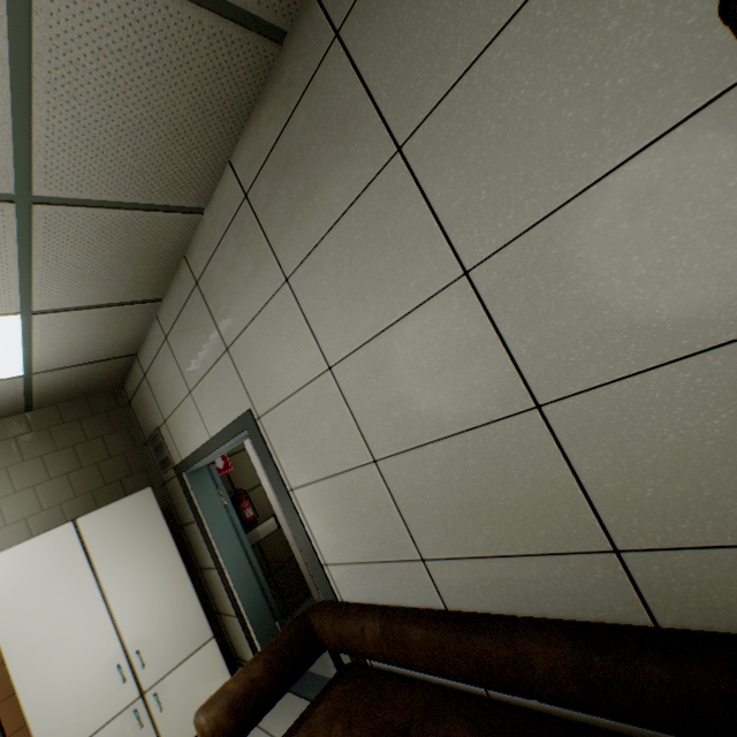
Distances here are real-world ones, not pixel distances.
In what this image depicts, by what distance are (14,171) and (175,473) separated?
2.92m

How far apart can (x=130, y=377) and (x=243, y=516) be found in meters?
1.99

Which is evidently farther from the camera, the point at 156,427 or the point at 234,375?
the point at 156,427

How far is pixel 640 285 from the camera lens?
0.92 metres

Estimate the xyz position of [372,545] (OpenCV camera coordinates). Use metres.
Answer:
(0.02, 0.91, 1.89)

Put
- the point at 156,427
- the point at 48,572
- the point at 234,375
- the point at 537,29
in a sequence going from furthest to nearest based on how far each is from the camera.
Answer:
the point at 156,427, the point at 48,572, the point at 234,375, the point at 537,29

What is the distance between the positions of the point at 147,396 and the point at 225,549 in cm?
166

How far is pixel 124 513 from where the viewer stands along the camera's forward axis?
3.28 metres

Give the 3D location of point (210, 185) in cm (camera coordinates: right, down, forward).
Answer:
(-85, -98, 197)

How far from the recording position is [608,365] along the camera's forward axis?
3.32 feet

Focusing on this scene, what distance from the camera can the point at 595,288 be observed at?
0.99m

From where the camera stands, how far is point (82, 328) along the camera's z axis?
2.67 metres

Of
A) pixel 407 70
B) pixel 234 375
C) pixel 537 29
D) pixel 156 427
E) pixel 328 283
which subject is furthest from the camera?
pixel 156 427

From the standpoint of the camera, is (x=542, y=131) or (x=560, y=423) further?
(x=560, y=423)

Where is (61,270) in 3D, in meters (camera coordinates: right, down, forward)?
(-1.70, -0.54, 2.04)

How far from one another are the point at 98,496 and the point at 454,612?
3773mm

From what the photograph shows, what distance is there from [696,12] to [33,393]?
4518 mm

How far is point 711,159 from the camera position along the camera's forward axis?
0.79 meters

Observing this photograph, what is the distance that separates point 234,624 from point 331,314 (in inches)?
141

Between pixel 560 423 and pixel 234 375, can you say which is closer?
pixel 560 423

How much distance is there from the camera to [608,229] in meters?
0.94

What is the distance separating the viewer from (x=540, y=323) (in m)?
1.10

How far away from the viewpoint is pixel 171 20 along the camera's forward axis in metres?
1.22
